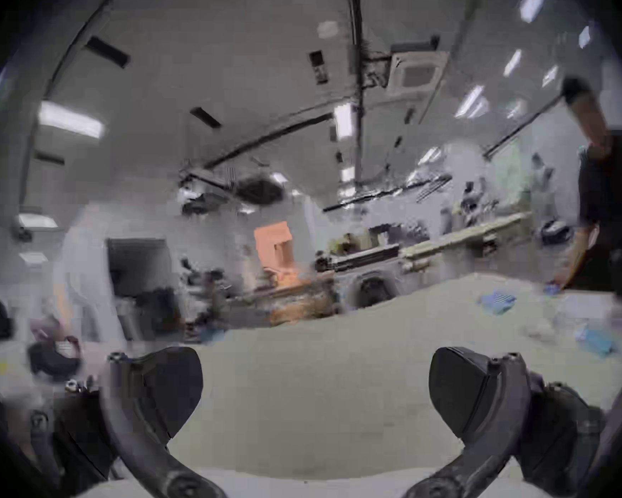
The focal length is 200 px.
**Question:** Range to the spot at x=158, y=291 in feet? Number only.
**Answer:** 13.7

**Question:** Estimate the camera's range to the spot at x=257, y=347. (Unit: feet) Number only.
**Answer:** 3.0

**Question:** Figure out whether the spot at x=182, y=297 or the spot at x=332, y=329 is nearer the camera.
**Answer:** spot at x=332, y=329

**Question:** Does the spot at x=424, y=251 lie farther from the camera than the spot at x=287, y=386? Answer yes or no.
**Answer:** yes

**Question:** What's the distance to the spot at x=390, y=265 from the camera position in feet? Number only.
**Answer:** 5.1

**Question:** Using depth, how far is the spot at x=257, y=347 from the spot at x=182, y=297 in feet? Number only.
**Answer:** 11.5

